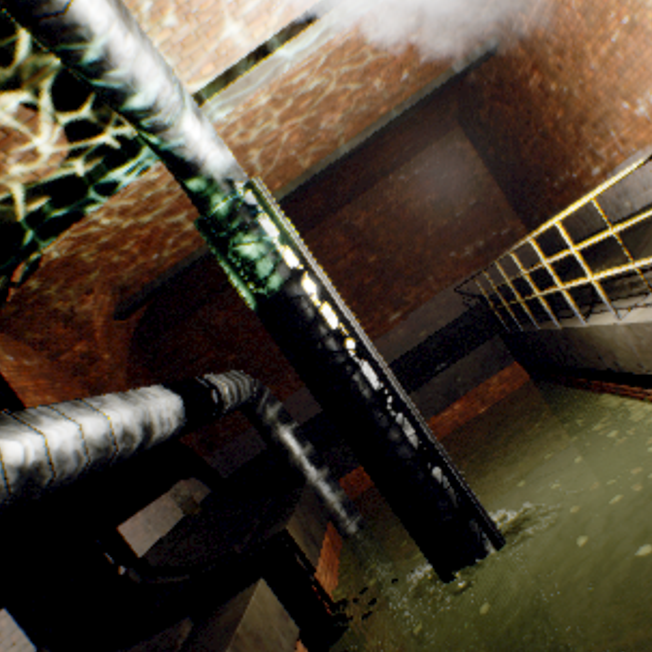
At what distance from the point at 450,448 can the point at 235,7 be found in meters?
10.3

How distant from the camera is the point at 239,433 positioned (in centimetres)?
1734

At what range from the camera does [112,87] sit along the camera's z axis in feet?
18.8

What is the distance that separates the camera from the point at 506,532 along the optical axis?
1459cm

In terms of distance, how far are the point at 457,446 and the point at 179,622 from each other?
29.8ft

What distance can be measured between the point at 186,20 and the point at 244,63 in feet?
2.98

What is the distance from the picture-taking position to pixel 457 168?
56.3 ft

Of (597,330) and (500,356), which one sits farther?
(500,356)

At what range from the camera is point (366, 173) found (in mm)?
16483

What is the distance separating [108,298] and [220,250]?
562cm

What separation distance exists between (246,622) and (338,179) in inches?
458

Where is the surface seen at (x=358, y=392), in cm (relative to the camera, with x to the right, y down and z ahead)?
(35, 71, 700)

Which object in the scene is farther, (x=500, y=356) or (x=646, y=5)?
(x=500, y=356)

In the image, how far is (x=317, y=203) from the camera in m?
16.3

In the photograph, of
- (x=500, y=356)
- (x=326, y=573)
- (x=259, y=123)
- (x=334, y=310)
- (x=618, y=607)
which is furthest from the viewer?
(x=500, y=356)

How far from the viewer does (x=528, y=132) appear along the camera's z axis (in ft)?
43.8

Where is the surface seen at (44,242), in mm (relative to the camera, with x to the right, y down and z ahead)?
(-3061, -858, 8009)

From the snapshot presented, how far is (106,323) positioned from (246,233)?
19.7 feet

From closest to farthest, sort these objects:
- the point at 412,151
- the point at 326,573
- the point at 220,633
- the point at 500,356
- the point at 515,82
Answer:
1. the point at 220,633
2. the point at 326,573
3. the point at 515,82
4. the point at 500,356
5. the point at 412,151

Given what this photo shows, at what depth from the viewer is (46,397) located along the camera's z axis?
35.8 feet

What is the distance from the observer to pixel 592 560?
13.2 m

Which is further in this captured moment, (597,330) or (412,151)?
(412,151)

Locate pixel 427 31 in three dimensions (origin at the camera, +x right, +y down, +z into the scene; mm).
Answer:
(1569, -4339, 10989)
